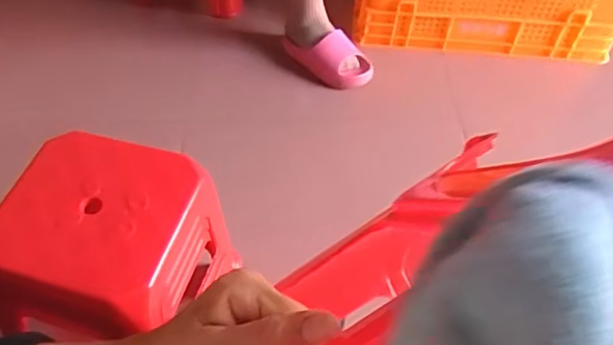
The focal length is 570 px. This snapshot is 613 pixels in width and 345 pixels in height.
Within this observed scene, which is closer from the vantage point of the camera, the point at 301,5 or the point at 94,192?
the point at 94,192

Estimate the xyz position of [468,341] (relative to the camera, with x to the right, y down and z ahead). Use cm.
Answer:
(4.8, 5.2, 18.4)

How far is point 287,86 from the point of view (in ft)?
4.54

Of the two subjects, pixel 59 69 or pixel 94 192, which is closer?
pixel 94 192

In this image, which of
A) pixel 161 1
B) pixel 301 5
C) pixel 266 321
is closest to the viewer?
pixel 266 321

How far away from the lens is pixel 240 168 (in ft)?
4.75

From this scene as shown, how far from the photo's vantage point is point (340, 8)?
1.84m

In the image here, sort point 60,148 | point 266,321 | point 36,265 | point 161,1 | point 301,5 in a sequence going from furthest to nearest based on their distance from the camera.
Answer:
point 161,1 → point 301,5 → point 60,148 → point 36,265 → point 266,321

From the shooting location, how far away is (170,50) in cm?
143.3

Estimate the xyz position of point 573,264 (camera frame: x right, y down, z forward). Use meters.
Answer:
(0.071, 0.026, 0.169)

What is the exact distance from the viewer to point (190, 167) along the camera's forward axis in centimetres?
73.2

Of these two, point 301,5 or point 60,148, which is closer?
point 60,148

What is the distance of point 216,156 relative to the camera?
1.42 metres

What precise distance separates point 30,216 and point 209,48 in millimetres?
842

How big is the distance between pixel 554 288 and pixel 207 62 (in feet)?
4.29

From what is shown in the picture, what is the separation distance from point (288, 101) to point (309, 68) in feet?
0.34

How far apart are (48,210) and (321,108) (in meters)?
0.85

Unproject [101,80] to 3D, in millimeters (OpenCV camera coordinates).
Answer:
(-514, -233, 1387)

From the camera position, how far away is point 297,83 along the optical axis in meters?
1.38

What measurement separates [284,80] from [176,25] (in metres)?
0.34

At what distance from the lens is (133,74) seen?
140.6cm

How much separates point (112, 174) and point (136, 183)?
3.5 cm

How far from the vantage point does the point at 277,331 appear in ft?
0.83
